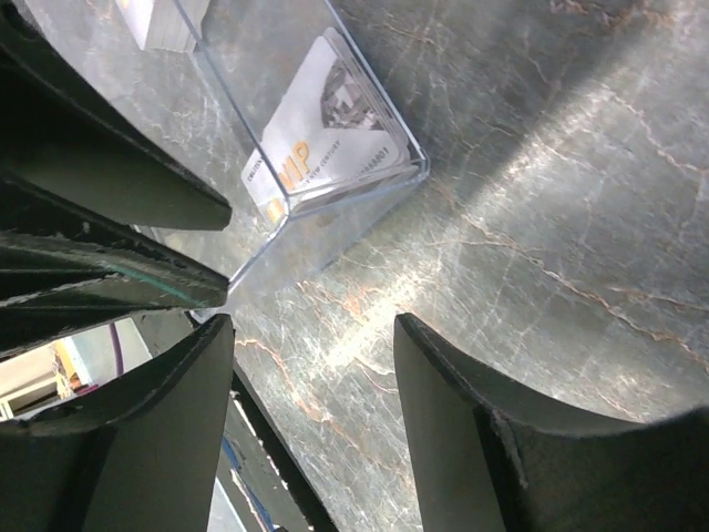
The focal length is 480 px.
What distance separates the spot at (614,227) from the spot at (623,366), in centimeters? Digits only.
4.0
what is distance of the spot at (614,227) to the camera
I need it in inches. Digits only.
5.1
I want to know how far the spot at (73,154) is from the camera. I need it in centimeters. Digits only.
12.5
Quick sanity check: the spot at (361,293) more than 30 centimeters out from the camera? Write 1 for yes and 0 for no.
0
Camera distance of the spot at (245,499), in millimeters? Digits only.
376
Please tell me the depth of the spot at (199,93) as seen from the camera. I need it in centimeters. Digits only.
25.7
